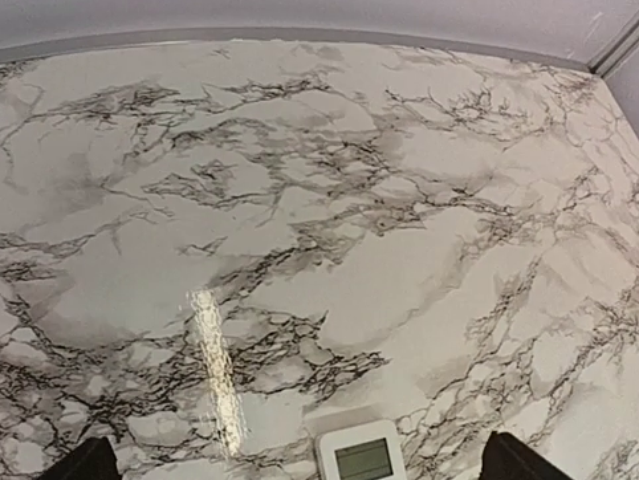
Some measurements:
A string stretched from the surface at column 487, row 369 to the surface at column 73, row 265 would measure 32 cm.
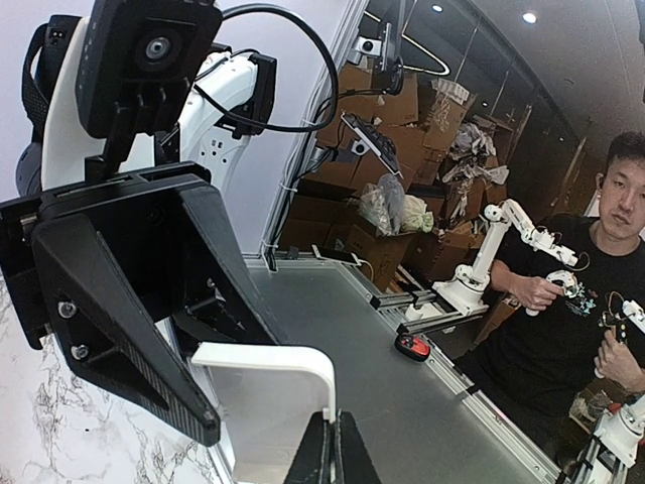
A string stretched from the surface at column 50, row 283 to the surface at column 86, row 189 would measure 4 cm.
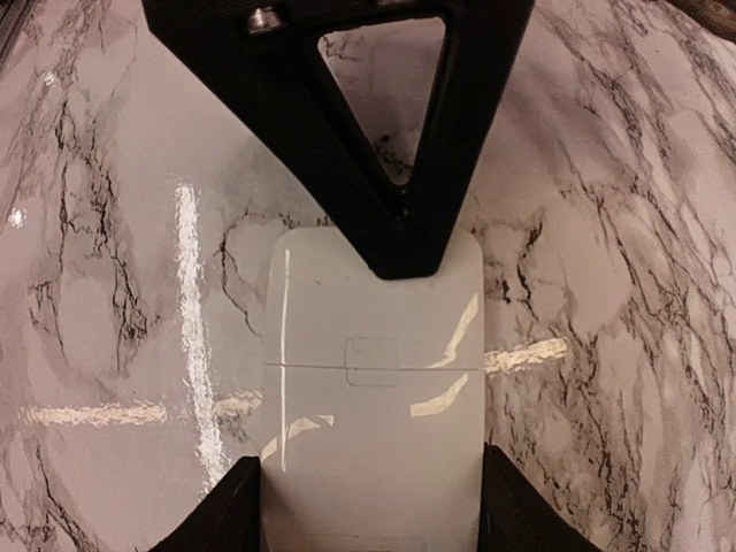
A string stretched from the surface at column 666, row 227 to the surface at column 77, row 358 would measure 21 cm.
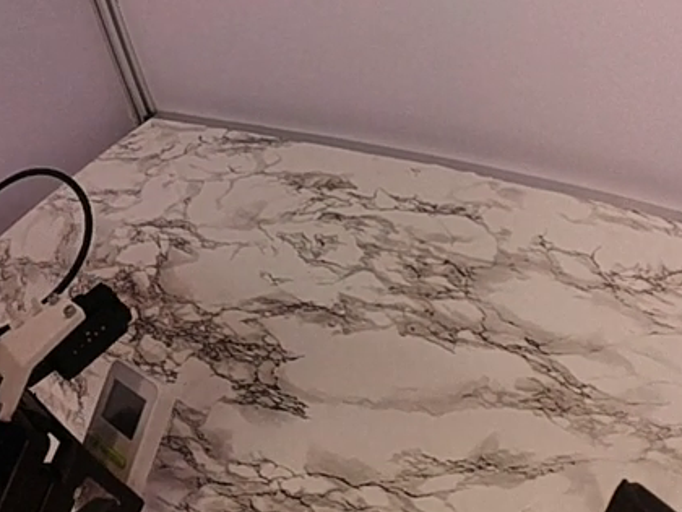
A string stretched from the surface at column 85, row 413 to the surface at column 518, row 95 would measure 51 cm.
